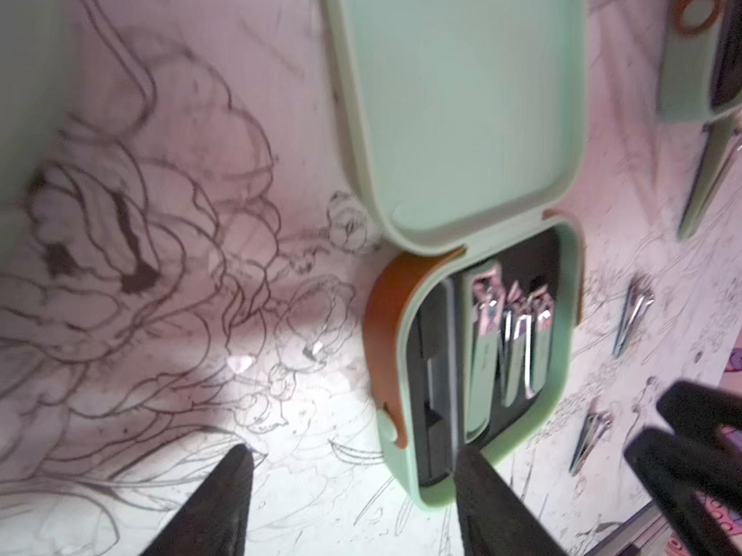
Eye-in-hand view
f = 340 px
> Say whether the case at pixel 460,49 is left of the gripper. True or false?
false
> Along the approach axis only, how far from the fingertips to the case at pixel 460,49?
64 mm
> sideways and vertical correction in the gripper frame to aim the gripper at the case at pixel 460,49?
33 mm to the right, 98 mm up
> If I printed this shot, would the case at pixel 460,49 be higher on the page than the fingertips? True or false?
true
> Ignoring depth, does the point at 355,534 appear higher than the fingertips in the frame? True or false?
false
